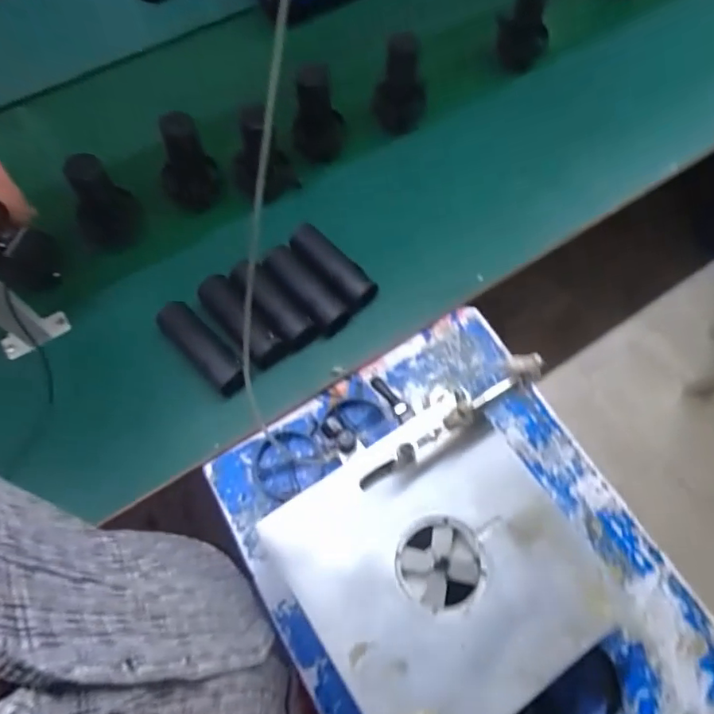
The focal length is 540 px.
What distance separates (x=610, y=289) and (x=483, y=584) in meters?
1.314

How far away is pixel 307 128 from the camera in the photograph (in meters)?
0.924

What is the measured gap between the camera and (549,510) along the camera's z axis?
0.616 meters

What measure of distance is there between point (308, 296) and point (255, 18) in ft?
2.506

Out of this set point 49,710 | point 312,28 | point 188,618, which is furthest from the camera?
point 312,28

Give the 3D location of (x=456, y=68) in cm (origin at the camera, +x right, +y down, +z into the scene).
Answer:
(20.2, -58.4, 108.8)

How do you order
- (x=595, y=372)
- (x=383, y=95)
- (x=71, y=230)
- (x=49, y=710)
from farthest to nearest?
(x=595, y=372) > (x=383, y=95) > (x=71, y=230) > (x=49, y=710)

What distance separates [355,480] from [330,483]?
1.20 inches

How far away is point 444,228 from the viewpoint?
1206mm

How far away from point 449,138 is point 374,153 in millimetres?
145

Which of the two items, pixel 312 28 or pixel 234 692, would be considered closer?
pixel 234 692

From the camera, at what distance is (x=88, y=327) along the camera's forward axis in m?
0.867

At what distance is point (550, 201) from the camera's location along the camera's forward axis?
116.3cm

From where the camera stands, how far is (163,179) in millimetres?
937

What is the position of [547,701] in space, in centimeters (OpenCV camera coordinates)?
(23.4, 42.4, 66.1)

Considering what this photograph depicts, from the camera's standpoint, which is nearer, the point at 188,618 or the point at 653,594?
the point at 188,618

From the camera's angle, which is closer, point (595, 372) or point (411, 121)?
point (411, 121)

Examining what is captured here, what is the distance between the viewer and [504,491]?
24.55 inches

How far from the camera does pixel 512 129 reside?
1070 mm

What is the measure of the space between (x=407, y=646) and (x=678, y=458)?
139.1 centimetres

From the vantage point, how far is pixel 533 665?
546 mm

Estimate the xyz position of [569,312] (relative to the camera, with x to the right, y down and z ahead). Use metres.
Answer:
(0.642, -0.136, 1.620)

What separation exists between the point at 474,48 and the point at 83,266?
83.9 centimetres
